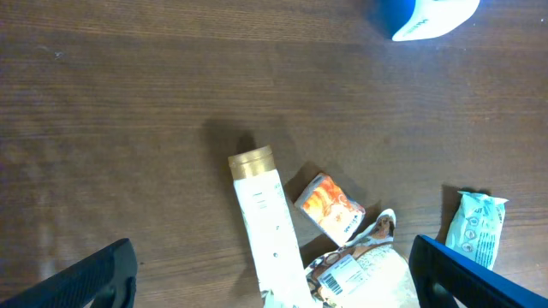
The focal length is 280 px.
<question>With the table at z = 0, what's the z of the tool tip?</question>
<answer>23.4 cm</answer>
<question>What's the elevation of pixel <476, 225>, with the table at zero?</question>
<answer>2.9 cm</answer>
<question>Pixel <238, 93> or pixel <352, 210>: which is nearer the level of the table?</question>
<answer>pixel <238, 93></answer>
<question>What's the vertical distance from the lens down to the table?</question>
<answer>32.6 cm</answer>
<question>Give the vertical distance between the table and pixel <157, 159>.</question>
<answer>0.0 cm</answer>
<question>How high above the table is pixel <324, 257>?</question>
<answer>1.6 cm</answer>
